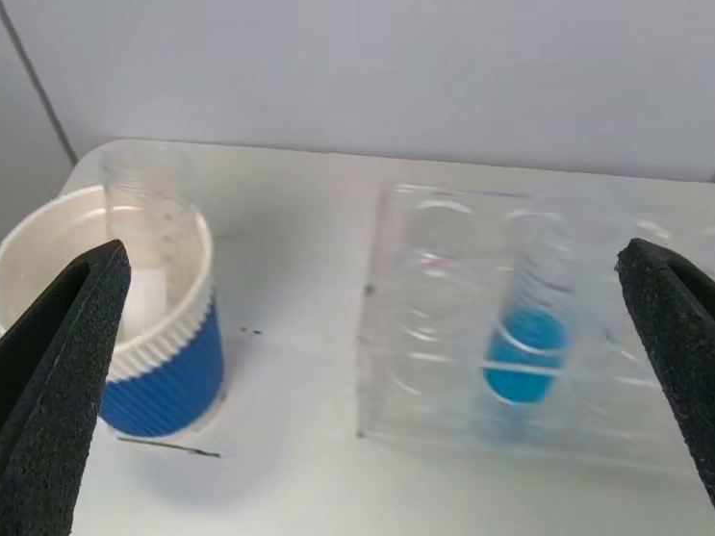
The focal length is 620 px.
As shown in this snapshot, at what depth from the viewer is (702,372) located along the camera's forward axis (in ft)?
0.307

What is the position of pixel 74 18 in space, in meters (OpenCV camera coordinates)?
(-0.160, -0.141, 0.342)

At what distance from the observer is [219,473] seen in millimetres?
288

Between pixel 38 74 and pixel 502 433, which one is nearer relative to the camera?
pixel 502 433

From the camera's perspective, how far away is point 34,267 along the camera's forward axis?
23.7cm

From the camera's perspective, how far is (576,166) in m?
0.382

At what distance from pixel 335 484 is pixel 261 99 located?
0.737ft

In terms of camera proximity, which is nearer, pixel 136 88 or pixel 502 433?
pixel 502 433

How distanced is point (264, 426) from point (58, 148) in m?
0.265

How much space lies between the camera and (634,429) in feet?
0.978

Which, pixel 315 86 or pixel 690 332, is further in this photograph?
pixel 315 86

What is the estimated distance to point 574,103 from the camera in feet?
1.142

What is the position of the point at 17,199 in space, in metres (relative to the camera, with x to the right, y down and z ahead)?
(-0.276, -0.055, 0.487)

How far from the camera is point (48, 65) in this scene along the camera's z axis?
36.9 cm

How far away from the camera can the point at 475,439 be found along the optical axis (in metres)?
0.298

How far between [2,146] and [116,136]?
0.334 feet

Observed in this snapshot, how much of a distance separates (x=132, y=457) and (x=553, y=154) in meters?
0.288

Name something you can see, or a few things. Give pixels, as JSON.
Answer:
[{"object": "empty clear tube", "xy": [142, 194]}]
